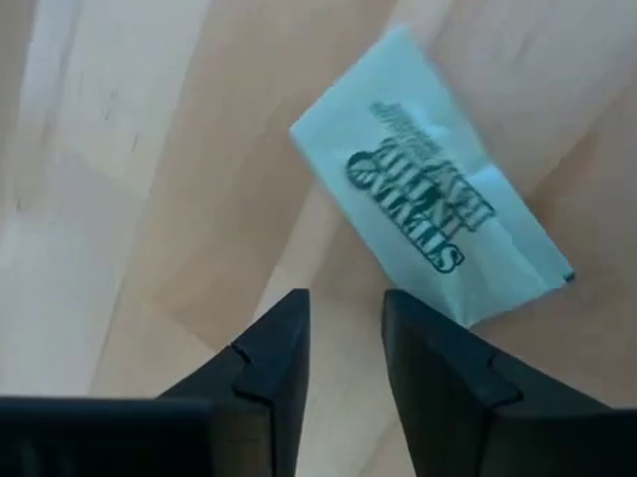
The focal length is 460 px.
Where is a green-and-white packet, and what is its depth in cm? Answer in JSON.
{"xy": [461, 245], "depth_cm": 9.0}
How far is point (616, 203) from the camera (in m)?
0.078
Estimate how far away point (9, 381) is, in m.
0.173
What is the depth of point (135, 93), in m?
0.119
